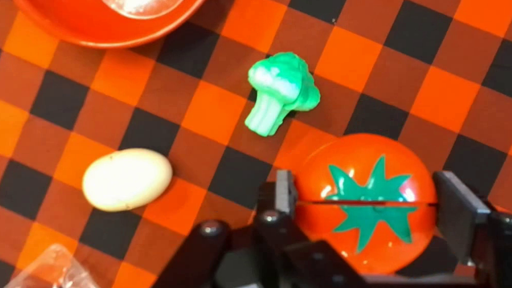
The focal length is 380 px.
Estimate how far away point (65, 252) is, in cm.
28.5
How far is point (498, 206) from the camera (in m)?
0.29
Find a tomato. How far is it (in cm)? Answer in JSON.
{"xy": [363, 171], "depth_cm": 15.0}
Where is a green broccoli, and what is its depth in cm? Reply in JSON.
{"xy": [281, 79], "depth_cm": 24.9}
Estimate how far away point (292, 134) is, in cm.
30.2
